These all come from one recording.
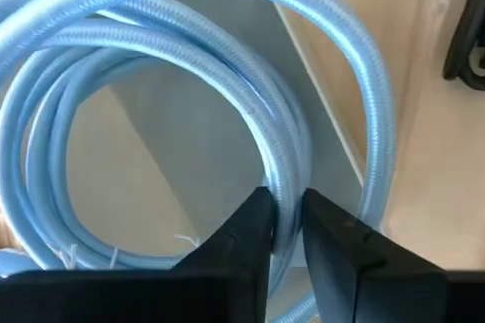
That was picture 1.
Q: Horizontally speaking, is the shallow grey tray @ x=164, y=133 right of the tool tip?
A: no
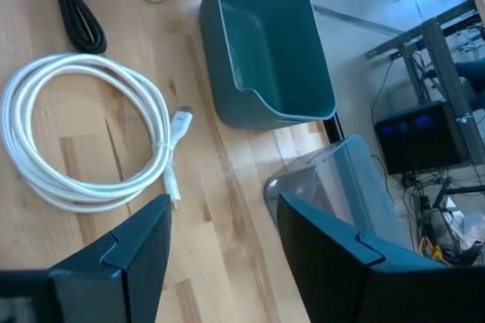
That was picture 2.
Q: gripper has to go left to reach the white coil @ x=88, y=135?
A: yes
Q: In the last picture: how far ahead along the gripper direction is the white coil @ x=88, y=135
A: 15.8 cm
